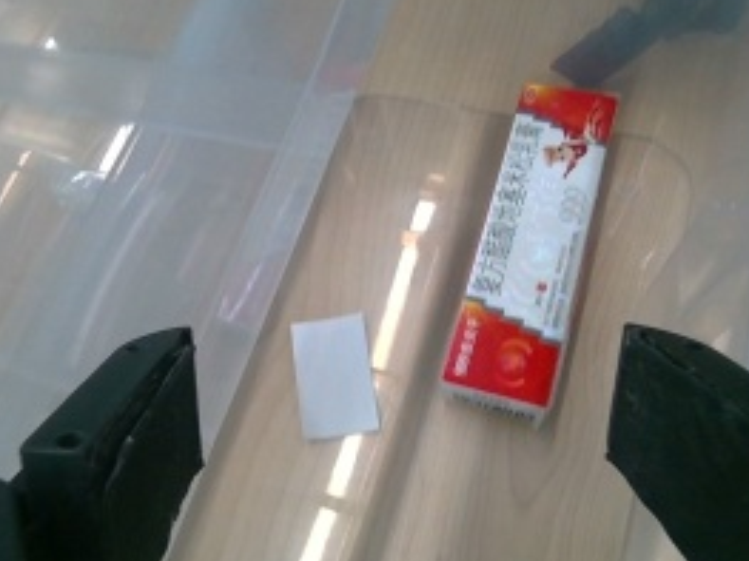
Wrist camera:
The red-and-white box at (525, 280) — how wide is it in reality? A rough figure will do.

4 cm.

What's the range from the camera to the red-and-white box at (525, 280)? A rough figure will do.

24 cm.

